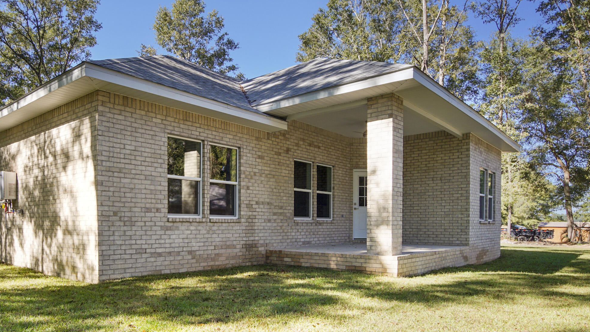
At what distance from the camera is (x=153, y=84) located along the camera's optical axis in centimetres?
621

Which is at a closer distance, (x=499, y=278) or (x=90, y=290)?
(x=90, y=290)

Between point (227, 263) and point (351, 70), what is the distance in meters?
4.79

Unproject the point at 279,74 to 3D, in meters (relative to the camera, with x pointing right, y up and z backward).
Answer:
(-0.49, 2.52, -11.24)

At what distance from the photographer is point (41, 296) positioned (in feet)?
15.5

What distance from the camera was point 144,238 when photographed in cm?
647

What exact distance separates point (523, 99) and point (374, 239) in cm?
2216

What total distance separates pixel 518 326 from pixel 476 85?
24.2 meters

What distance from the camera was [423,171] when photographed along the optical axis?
1152cm

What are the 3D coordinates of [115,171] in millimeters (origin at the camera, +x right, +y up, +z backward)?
(-2931, -90, -6121)

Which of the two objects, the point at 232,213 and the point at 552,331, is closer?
the point at 552,331

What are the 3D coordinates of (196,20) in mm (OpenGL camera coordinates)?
(-6228, 9049, -24761)

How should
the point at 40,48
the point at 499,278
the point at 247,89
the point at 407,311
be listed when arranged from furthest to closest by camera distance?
the point at 40,48 > the point at 247,89 > the point at 499,278 > the point at 407,311

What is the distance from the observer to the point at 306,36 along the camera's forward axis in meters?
25.8

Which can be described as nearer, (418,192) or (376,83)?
(376,83)

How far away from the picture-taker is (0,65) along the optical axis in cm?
2007

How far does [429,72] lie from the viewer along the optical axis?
24.3 meters

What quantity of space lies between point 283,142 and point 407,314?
5.55m

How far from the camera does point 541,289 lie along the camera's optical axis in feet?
21.9

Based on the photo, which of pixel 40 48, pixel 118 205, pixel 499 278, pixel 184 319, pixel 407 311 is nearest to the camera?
pixel 184 319

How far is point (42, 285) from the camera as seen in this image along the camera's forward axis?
5528mm

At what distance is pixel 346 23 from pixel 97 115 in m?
21.5

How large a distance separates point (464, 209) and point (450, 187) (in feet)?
2.22
